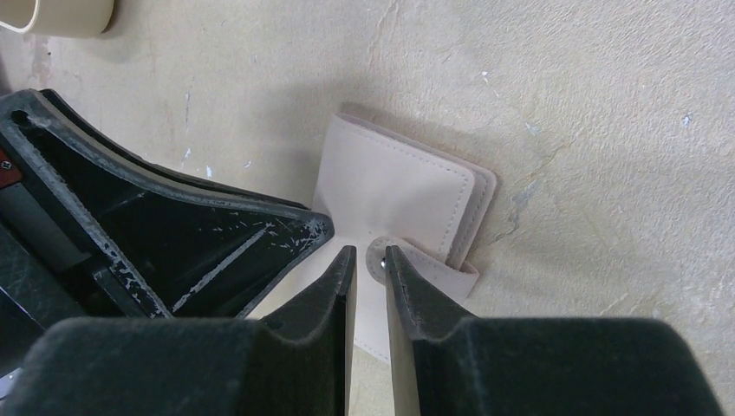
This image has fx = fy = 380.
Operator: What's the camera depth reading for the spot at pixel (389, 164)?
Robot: Approx. 164 millimeters.
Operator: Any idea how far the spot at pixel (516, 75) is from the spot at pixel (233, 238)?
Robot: Approx. 126 millimeters.
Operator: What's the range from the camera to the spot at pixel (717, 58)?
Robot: Approx. 111 millimeters.
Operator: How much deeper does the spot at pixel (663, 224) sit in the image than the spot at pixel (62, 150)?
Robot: Approx. 24 millimeters.
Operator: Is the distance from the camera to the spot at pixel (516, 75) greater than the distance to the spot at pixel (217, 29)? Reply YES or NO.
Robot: NO.
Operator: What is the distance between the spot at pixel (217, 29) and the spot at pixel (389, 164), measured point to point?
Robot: Approx. 129 millimeters.
